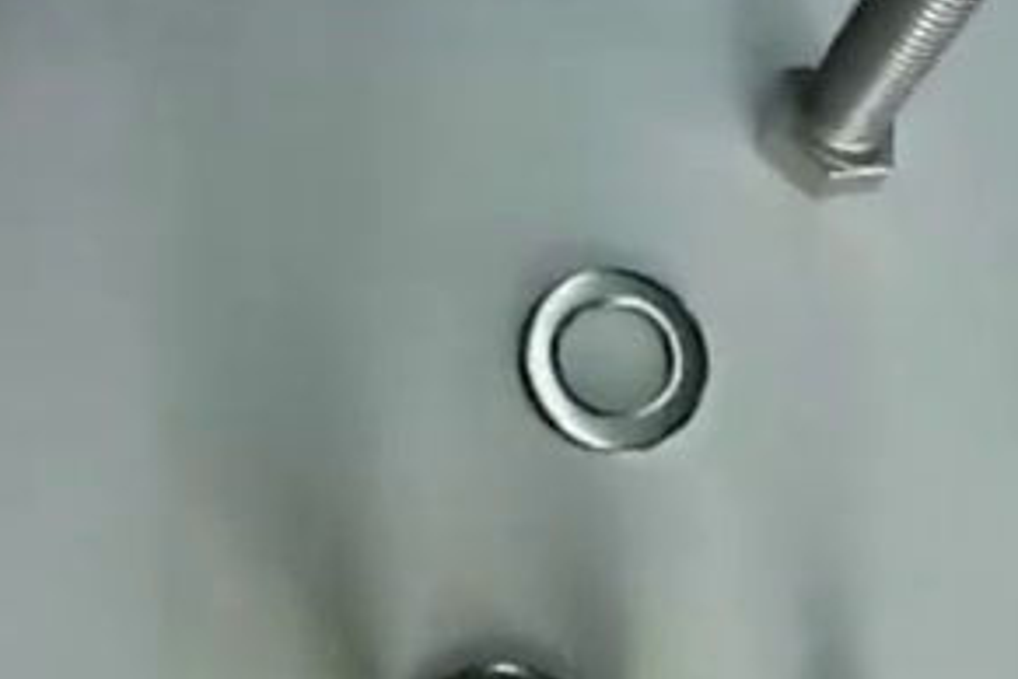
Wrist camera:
For the silver washer seen at x=603, y=288, the width is 3.5 cm.
The silver washer seen at x=603, y=288 lies at roughly 14.0 cm from the camera.
